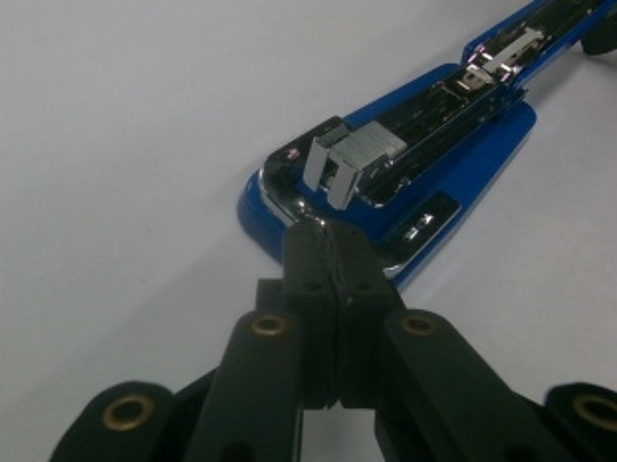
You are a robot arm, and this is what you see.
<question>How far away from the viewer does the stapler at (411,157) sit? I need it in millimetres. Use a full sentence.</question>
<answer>The stapler at (411,157) is at a depth of 130 millimetres.</answer>
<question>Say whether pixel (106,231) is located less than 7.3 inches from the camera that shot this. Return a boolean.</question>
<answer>True</answer>
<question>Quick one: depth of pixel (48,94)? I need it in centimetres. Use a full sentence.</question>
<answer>From the lens, pixel (48,94) is about 15.3 centimetres away.</answer>
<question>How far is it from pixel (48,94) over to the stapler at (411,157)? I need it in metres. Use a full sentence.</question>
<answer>Going straight from pixel (48,94) to the stapler at (411,157) covers 0.133 metres.</answer>
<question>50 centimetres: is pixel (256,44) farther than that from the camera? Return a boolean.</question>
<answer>False</answer>
